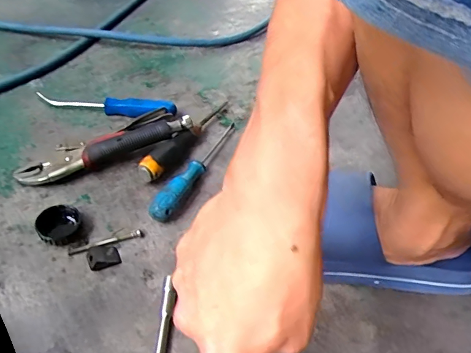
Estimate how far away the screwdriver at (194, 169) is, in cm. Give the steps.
Edge pixels: (234, 123), (152, 218)
Physical size parallel to the image plane ≈ 15.8 cm
Size in pixels = sqrt((234 - 152)^2 + (218 - 123)^2) = 125 px
Focal length ≈ 420 px
Depth = focal length * physical size / size in pixels = 420 * 15.8 / 125 = 53.1 cm
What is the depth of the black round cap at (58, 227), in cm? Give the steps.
Edge pixels: (34, 224), (81, 224)
Physical size parallel to the image plane ≈ 5.0 cm
Size in pixels = 81 - 34 = 47 px
Depth = focal length * physical size / size in pixels = 420 * 5.0 / 47 = 44.7 cm
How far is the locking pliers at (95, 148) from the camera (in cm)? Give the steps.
Edge pixels: (15, 179), (189, 114)
Physical size parallel to the image plane ≈ 23.2 cm
Size in pixels = sqrt((189 - 15)^2 + (179 - 114)^2) = 186 px
Depth = focal length * physical size / size in pixels = 420 * 23.2 / 186 = 52.4 cm
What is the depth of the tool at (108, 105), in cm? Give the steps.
Edge pixels: (41, 99), (176, 108)
Physical size parallel to the image plane ≈ 19.3 cm
Size in pixels = sqrt((176 - 41)^2 + (108 - 99)^2) = 135 px
Depth = focal length * physical size / size in pixels = 420 * 19.3 / 135 = 60.0 cm
